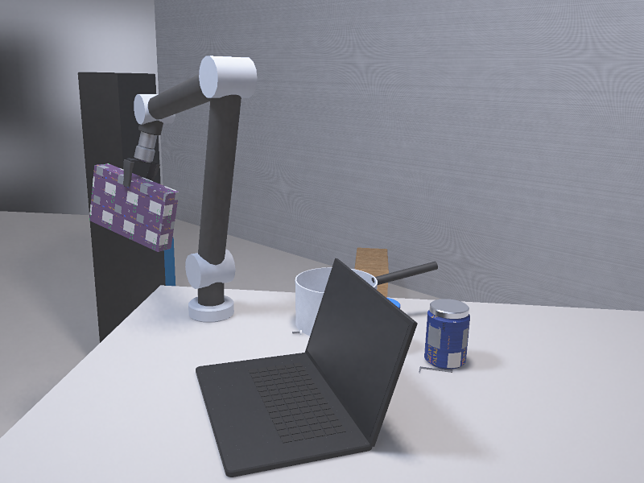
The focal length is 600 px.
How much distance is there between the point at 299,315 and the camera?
1.43 meters

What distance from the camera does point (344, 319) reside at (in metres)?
1.16

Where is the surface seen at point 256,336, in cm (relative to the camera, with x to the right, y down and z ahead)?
(-15.4, 22.3, 139.8)

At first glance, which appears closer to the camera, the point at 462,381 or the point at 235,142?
the point at 462,381

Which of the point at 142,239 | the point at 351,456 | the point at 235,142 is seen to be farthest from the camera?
the point at 142,239

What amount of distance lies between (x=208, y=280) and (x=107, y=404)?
424mm

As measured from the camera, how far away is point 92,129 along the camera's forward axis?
259.4cm

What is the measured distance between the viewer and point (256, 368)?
4.011ft

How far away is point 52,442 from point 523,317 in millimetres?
1130

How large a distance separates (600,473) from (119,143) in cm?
226.5

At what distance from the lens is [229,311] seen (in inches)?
58.68

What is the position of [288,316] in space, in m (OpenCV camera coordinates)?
(-0.085, 0.191, 1.519)

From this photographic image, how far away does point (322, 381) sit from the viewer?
3.852 feet

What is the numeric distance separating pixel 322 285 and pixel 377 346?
0.54m

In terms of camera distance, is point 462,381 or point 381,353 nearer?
point 381,353

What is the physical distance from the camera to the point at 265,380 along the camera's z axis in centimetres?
117.3

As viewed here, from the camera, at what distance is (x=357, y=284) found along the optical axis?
3.756 feet
